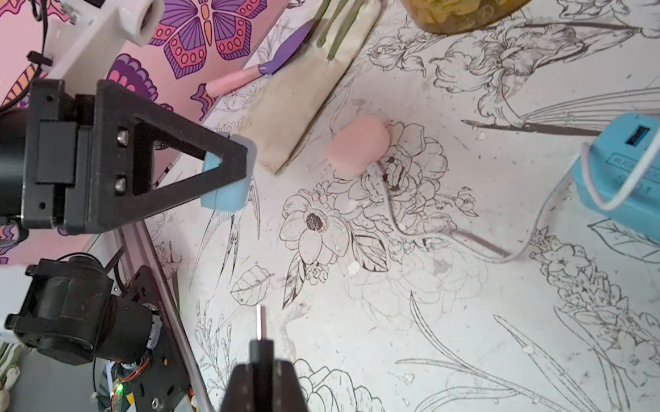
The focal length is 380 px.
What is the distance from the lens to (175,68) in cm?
62.5

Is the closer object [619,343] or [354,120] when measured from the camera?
[619,343]

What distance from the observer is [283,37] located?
1.872 ft

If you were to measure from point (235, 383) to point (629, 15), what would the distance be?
0.361 meters

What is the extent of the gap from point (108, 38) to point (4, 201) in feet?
0.314

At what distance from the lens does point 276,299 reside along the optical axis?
0.374 metres

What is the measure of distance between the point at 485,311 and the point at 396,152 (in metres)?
0.146

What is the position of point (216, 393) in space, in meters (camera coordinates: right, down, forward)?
(-0.111, 0.166, 0.368)

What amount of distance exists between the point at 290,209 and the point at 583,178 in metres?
0.254

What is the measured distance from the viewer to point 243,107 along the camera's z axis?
1.820 feet

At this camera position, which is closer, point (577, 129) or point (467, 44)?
point (577, 129)

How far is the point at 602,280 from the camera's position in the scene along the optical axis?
10.08 inches

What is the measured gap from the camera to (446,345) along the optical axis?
11.17 inches

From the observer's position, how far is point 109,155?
0.157m

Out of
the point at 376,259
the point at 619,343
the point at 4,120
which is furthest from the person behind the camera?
the point at 376,259

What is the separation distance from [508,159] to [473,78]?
0.280 feet

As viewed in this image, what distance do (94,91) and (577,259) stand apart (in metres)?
0.301

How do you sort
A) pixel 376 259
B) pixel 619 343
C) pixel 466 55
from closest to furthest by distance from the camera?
pixel 619 343, pixel 376 259, pixel 466 55

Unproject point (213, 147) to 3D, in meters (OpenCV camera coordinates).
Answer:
(-0.059, -0.028, 0.184)

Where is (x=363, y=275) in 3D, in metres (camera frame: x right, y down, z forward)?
(0.024, 0.052, 0.336)

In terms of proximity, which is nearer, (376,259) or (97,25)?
(97,25)

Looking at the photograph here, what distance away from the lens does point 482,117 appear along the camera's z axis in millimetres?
338

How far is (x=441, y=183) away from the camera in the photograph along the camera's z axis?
0.333 metres
